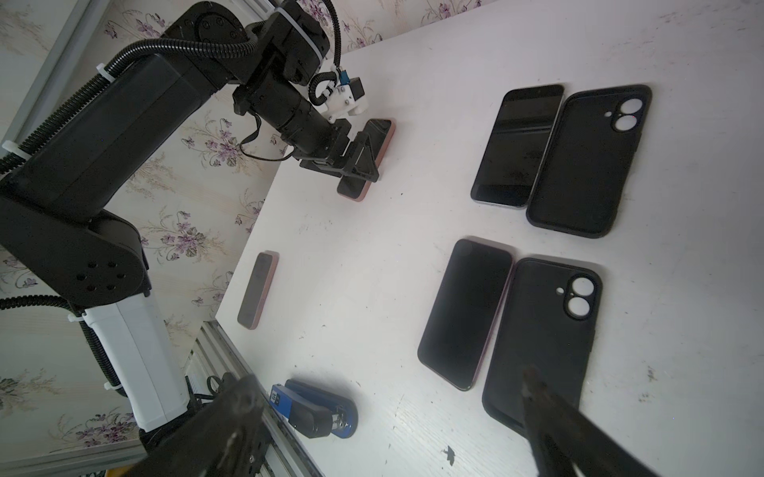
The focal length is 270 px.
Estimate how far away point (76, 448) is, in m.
0.571
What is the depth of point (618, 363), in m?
0.220
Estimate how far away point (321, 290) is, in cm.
46.5
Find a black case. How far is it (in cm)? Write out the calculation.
Pixel: (590, 151)
Edges: (565, 231), (610, 88)
Size in pixels = √((610 − 565)² + (231 − 88)²) = 150 px
Actual size ≈ 15.5 cm
Depth = focal length × actual size / size in pixels = 270 × 15.5 / 150 = 27.9 cm
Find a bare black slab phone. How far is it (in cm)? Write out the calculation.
Pixel: (455, 338)
Edges: (434, 303), (492, 323)
Size in pixels = √((492 − 434)² + (323 − 303)²) = 61 px
Actual size ≈ 6.7 cm
Depth = focal length × actual size / size in pixels = 270 × 6.7 / 61 = 29.7 cm
